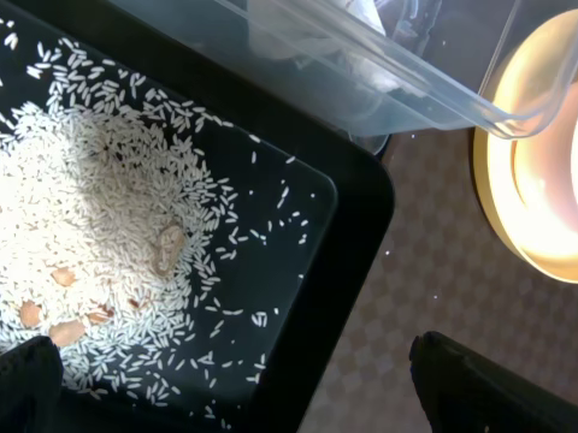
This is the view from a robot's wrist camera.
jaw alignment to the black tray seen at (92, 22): 0.065 m left; 0.074 m up.
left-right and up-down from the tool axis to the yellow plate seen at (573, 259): 0.251 m right; 0.081 m down.
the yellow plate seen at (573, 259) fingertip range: 0.315 m.
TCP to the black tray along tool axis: 0.132 m.
